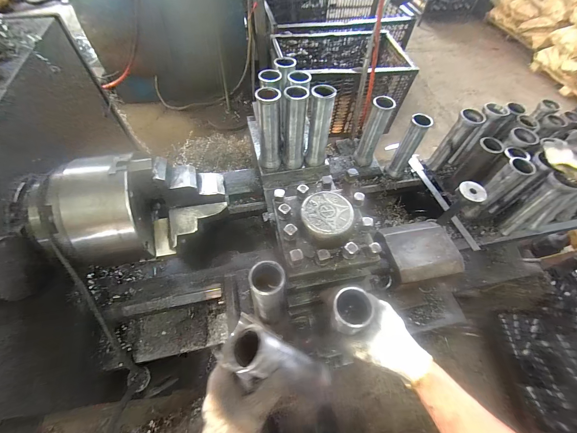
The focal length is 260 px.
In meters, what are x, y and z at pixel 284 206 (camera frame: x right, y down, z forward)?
(-0.007, -0.016, 0.410)

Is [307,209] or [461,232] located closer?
[307,209]

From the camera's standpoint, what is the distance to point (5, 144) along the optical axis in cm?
42.0

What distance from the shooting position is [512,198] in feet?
2.111

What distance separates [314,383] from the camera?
0.389 m

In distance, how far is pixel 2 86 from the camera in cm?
43.4

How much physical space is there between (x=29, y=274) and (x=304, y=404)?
111.8 cm

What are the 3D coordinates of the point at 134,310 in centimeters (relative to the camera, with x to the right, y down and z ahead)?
(-32.5, 19.8, 53.7)

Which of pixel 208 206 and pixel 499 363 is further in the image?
pixel 499 363

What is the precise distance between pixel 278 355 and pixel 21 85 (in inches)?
25.65

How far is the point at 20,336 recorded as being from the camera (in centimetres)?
38.6

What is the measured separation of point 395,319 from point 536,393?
1217 mm

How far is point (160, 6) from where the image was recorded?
1859 mm

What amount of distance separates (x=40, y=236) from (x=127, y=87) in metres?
2.134

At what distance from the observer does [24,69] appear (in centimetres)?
48.1

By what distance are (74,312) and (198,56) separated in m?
2.241

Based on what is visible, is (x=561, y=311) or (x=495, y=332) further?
(x=495, y=332)

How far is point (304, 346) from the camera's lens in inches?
19.29

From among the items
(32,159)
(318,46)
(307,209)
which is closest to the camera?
(307,209)

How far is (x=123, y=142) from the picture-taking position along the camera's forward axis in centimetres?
84.6

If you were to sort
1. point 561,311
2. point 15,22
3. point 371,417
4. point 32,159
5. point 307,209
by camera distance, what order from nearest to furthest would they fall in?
point 307,209
point 32,159
point 15,22
point 561,311
point 371,417

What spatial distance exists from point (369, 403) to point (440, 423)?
42.57 inches

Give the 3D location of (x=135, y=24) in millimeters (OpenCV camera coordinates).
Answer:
(-1107, -1383, 1842)
